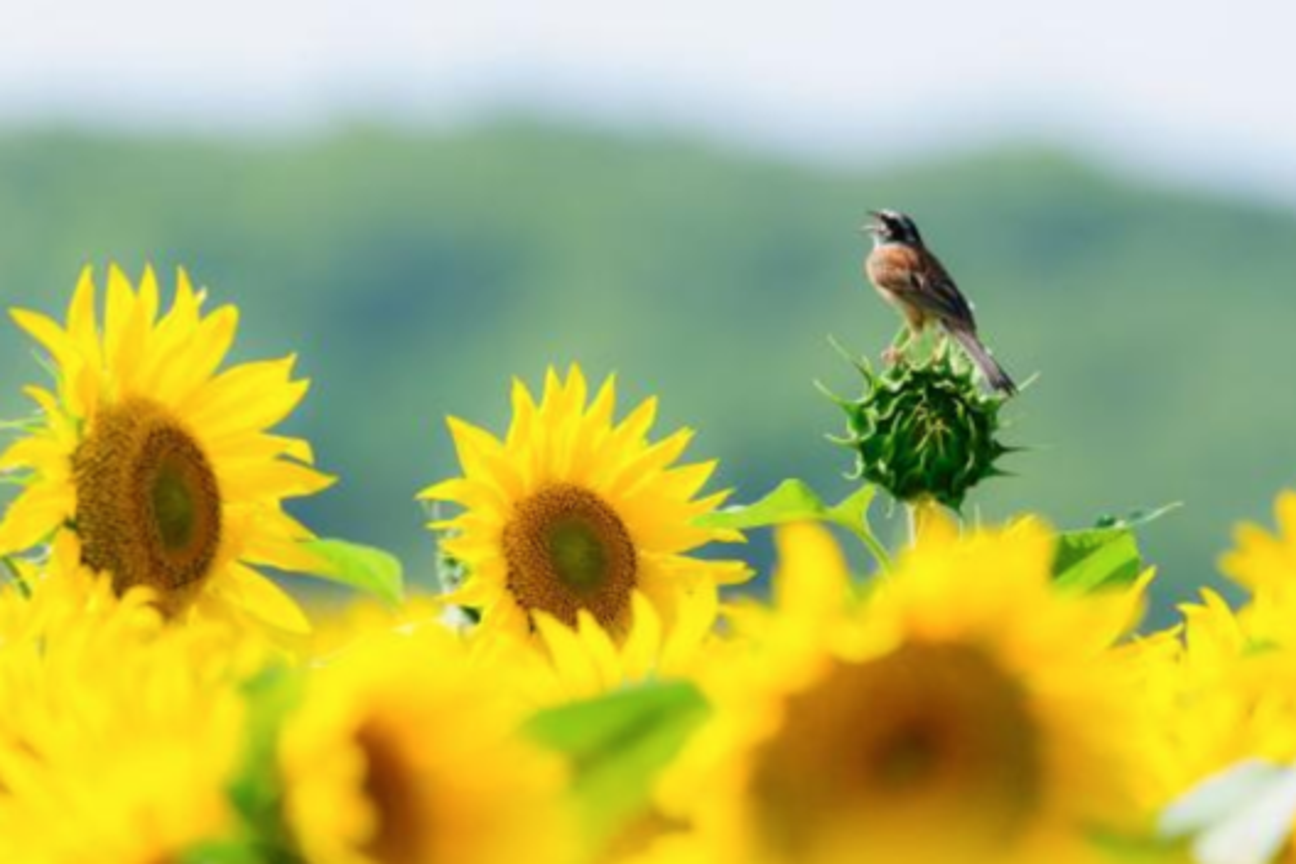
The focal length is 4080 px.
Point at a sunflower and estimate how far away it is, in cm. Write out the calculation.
Location: (578, 514)
Edges: (423, 492), (744, 568)
Apparent size = sqrt((744 - 423)**2 + (568 - 492)**2) = 330 px
True size ~ 23.0 cm
Distance from the camera = focal length * true size / apparent size = 4080 * 23.0 / 330 = 284.4 cm
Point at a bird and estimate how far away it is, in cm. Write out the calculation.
Location: (924, 290)
Edges: (870, 212), (1005, 393)
Apparent size = sqrt((1005 - 870)**2 + (393 - 212)**2) = 226 px
True size ~ 17.6 cm
Distance from the camera = focal length * true size / apparent size = 4080 * 17.6 / 226 = 317.7 cm
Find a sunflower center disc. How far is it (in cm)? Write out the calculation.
Location: (146, 501)
Edges: (121, 403), (175, 609)
Apparent size = sqrt((175 - 121)**2 + (609 - 403)**2) = 213 px
True size ~ 13.8 cm
Distance from the camera = focal length * true size / apparent size = 4080 * 13.8 / 213 = 264.3 cm
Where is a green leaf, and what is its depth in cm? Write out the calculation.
Location: (803, 511)
Edges: (698, 519), (867, 519)
Apparent size = 867 - 698 = 169 px
True size ~ 10.7 cm
Distance from the camera = focal length * true size / apparent size = 4080 * 10.7 / 169 = 258.3 cm
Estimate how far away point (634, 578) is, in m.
2.782
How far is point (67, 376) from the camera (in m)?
2.610
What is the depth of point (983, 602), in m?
1.591
